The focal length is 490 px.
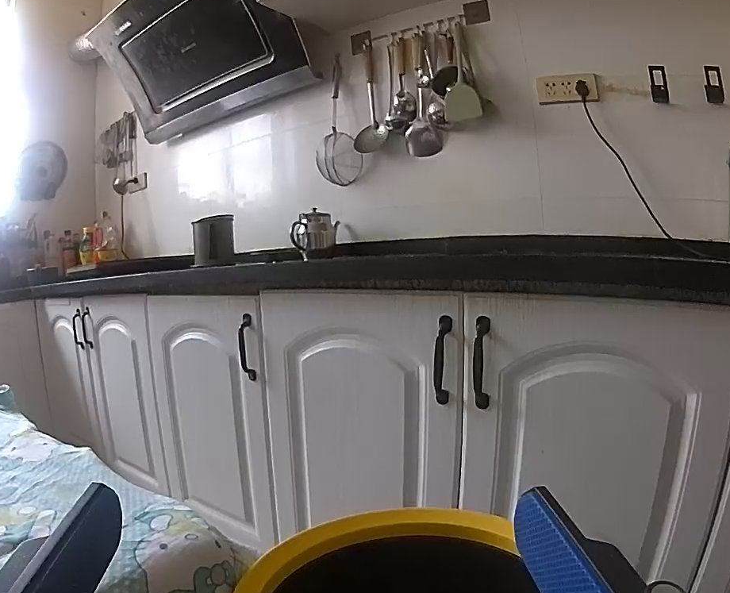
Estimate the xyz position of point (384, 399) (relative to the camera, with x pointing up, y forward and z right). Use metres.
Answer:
(-0.161, 0.753, 0.031)

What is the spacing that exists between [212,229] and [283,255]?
0.756 ft

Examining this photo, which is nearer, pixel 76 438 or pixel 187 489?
pixel 187 489

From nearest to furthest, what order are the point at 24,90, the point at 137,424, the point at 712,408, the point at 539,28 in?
the point at 712,408, the point at 539,28, the point at 137,424, the point at 24,90

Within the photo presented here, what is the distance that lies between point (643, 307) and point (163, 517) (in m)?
0.56

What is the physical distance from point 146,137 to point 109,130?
522 mm

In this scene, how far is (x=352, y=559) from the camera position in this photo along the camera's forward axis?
1.287 feet

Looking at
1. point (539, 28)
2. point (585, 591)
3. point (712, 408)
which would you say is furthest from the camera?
point (539, 28)

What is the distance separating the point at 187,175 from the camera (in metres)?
1.83

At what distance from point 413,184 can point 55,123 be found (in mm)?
1963

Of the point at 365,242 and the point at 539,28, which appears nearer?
the point at 539,28

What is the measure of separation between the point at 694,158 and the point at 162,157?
192.5 centimetres

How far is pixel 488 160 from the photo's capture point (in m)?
1.19

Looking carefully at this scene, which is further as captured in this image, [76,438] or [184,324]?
[76,438]

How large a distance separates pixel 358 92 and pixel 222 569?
1341 mm

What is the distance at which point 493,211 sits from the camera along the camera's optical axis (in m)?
1.20

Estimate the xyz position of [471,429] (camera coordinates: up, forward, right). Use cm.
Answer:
(-18.8, 67.4, 15.7)

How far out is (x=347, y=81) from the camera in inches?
54.65

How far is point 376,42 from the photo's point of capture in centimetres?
131.9

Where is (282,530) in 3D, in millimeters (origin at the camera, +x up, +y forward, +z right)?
(-482, 913, -165)

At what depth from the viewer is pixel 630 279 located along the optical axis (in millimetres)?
522

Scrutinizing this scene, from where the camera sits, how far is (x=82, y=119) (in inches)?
85.79

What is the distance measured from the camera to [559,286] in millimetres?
578
